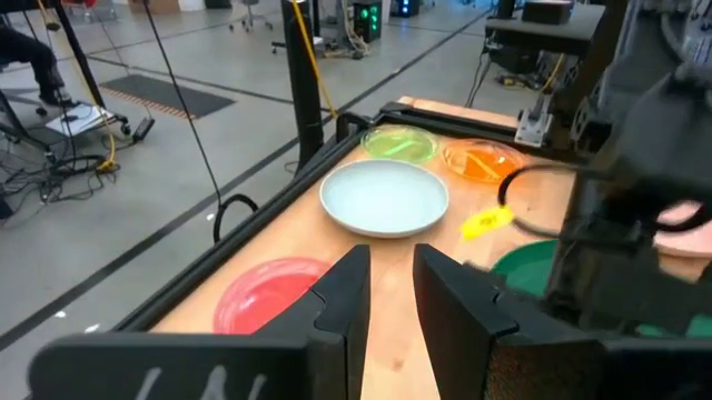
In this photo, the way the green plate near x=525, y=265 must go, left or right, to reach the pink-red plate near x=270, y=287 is left.
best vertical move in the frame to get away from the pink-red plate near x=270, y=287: up
